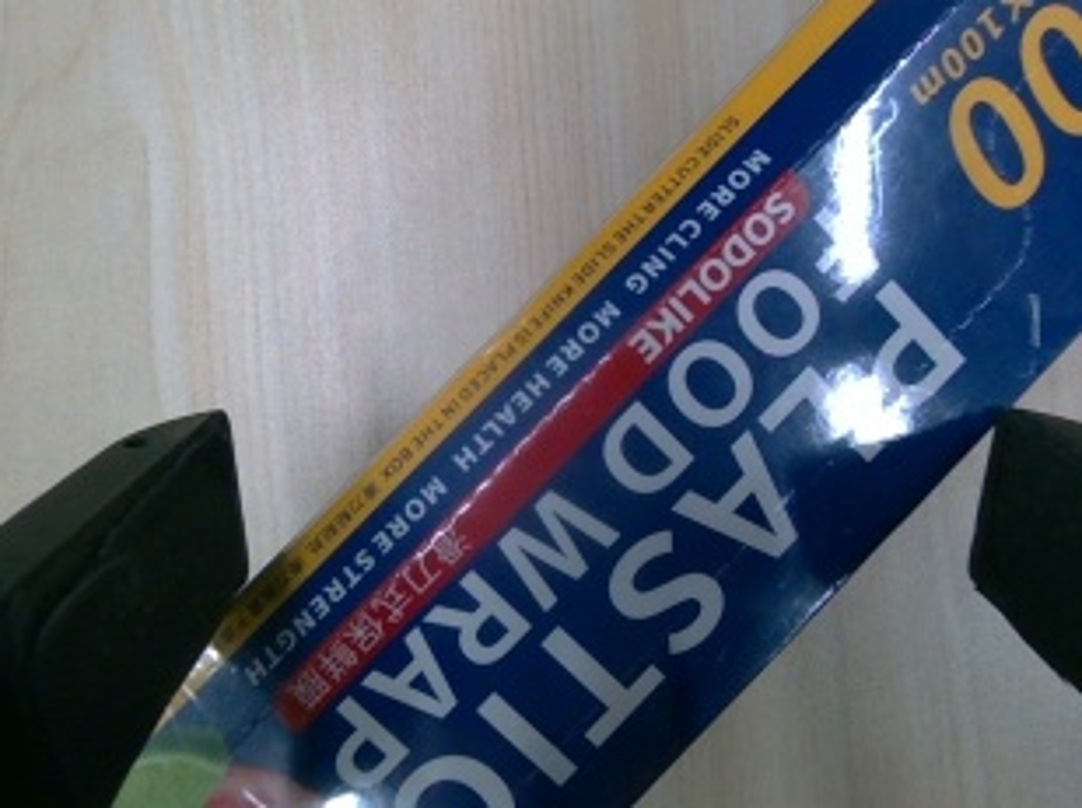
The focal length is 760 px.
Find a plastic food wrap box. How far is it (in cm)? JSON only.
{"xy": [642, 484], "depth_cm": 8.8}
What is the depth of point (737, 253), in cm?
8.9
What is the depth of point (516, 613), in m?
0.087
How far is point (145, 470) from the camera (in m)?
0.070
